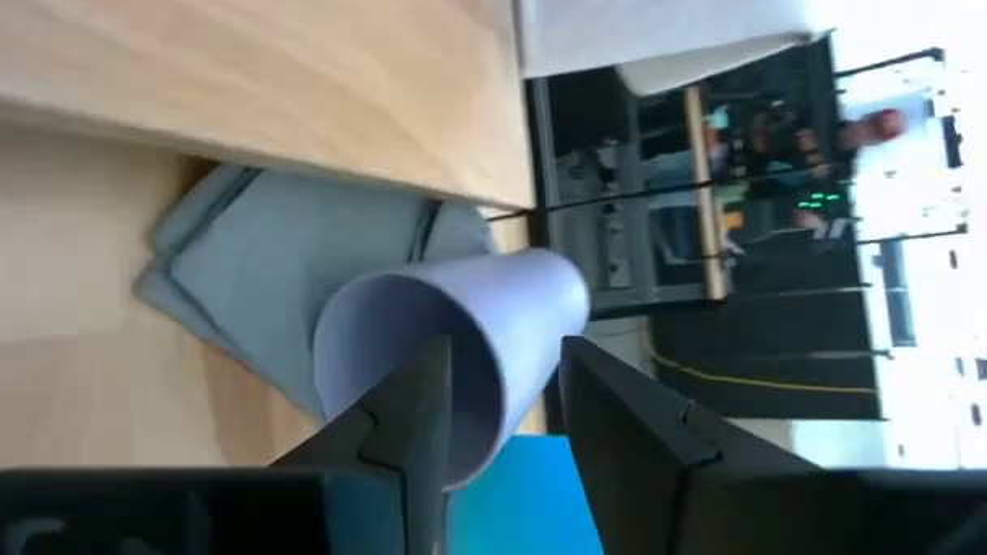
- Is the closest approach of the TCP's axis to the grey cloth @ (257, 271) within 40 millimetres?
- no
